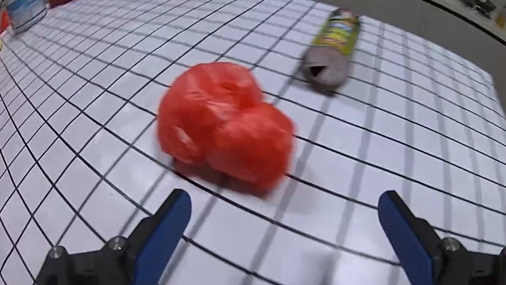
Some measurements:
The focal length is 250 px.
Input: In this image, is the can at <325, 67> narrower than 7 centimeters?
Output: yep
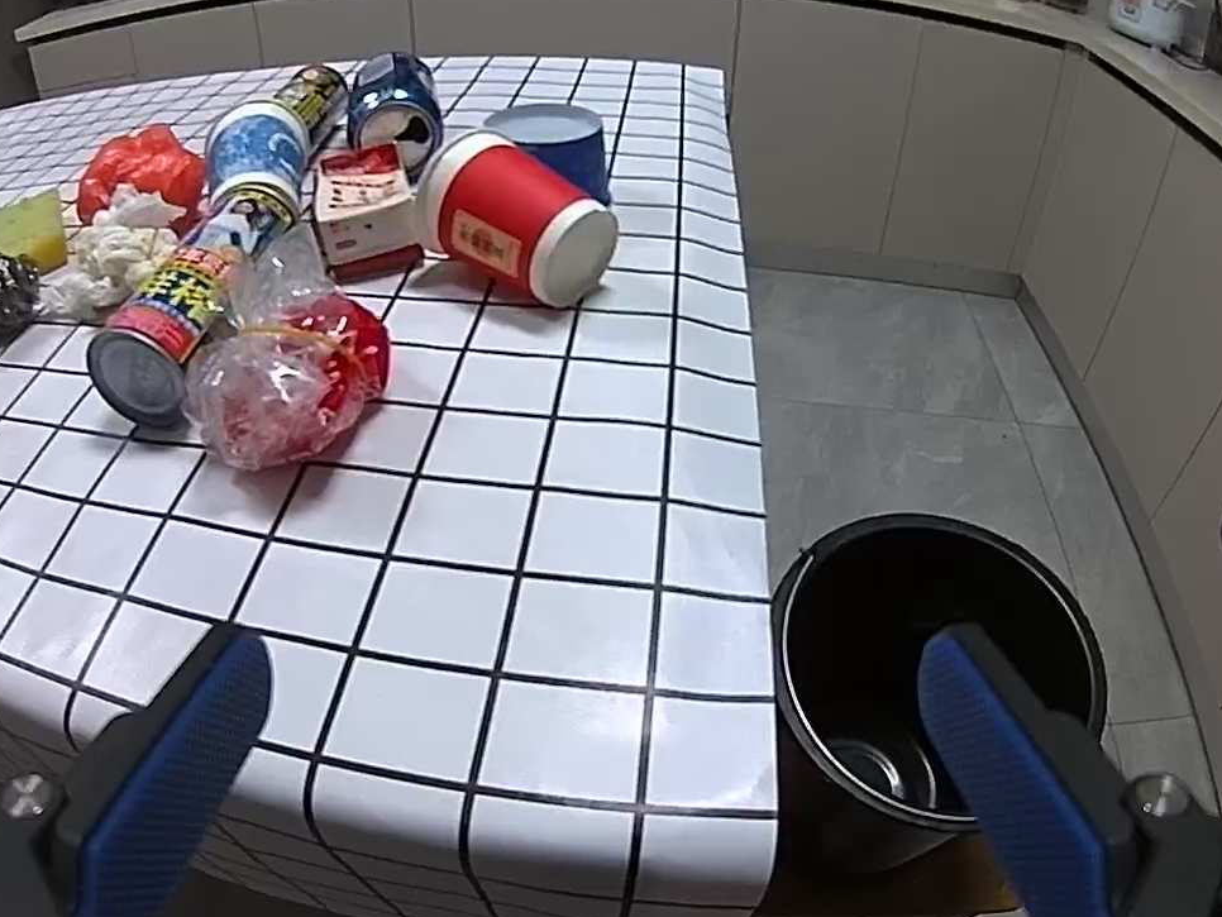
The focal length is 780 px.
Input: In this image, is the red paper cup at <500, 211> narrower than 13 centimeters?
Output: yep
